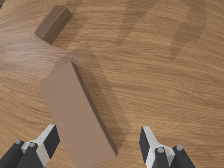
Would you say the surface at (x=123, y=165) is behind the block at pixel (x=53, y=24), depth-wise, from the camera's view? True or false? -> false
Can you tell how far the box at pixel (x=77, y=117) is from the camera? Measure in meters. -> 0.154
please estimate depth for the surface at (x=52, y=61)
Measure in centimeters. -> 19.8
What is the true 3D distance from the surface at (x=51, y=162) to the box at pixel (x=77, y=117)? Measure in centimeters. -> 11.3
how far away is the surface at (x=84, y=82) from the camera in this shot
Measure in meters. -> 0.183
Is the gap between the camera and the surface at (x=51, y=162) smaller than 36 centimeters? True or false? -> true
